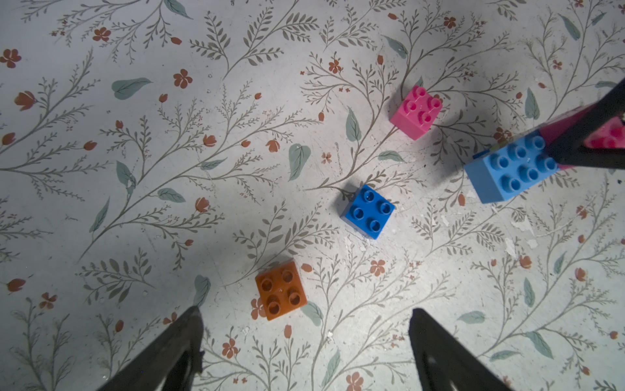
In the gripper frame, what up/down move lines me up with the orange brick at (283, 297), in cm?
Down 5.0 cm.
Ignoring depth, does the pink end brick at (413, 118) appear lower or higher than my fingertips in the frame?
Higher.
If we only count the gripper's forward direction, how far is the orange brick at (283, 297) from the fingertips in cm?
Around 5.1 cm.
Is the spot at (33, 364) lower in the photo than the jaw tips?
Yes.
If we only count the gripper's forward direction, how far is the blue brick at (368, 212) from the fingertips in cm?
Around 9.1 cm.
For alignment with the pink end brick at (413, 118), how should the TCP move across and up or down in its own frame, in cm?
Right 9.0 cm, up 5.7 cm.
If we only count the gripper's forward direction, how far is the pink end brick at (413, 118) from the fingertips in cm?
Around 14.0 cm.
